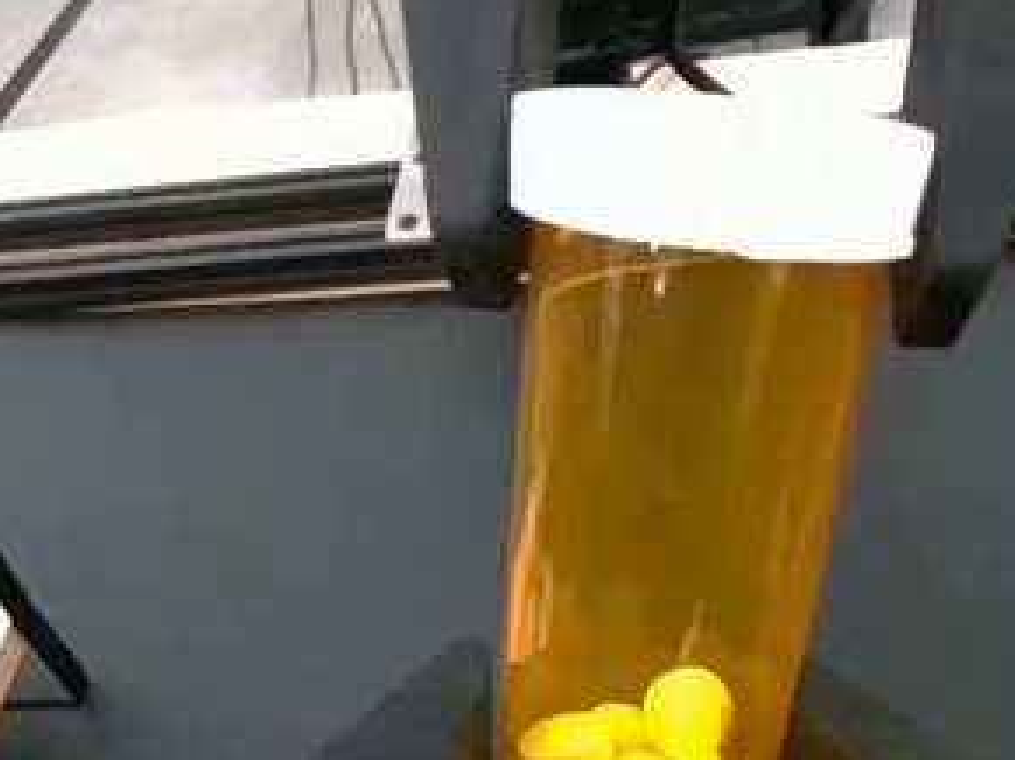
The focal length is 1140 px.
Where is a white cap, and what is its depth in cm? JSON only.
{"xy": [764, 180], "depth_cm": 7.0}
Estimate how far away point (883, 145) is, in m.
0.072
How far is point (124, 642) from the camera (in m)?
0.394
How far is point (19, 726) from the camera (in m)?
0.376
